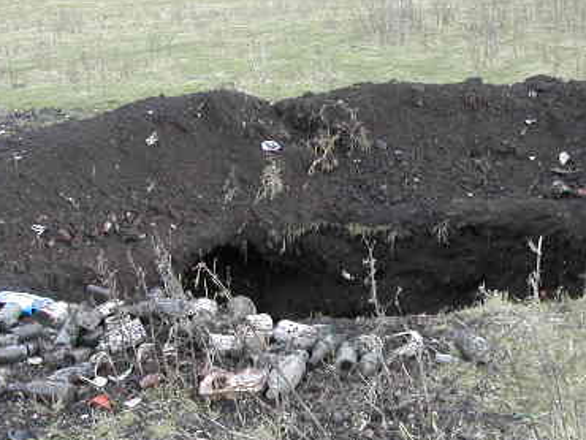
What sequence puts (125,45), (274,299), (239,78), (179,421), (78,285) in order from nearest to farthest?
(179,421) < (78,285) < (274,299) < (239,78) < (125,45)

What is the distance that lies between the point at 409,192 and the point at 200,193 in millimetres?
1720

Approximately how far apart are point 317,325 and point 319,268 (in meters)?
2.55

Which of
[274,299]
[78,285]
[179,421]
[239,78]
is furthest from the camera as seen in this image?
[239,78]

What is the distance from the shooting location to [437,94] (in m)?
7.83

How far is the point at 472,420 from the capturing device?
3573 mm

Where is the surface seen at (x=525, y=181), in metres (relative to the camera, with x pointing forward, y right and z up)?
(7.04, 1.92, 0.32)

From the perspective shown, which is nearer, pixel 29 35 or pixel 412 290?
pixel 412 290

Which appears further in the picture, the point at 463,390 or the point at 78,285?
the point at 78,285

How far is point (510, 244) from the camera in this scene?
669 centimetres

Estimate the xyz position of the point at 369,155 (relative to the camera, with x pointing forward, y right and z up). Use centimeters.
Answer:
(748, 67, 55)

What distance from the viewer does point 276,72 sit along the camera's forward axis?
1126 centimetres

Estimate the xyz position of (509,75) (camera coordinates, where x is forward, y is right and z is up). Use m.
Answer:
(10.41, 2.63, 1.76)

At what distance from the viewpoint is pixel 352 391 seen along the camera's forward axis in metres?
3.87

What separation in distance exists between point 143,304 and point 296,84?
21.1 feet

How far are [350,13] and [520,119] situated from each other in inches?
304

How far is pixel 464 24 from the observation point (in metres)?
12.9

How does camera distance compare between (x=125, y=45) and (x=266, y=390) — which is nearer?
(x=266, y=390)

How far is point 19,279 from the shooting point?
5.82 m

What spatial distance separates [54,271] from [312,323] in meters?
2.11

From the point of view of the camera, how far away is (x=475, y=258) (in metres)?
6.74

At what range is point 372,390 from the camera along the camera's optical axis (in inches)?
145

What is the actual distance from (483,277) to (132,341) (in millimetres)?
3371
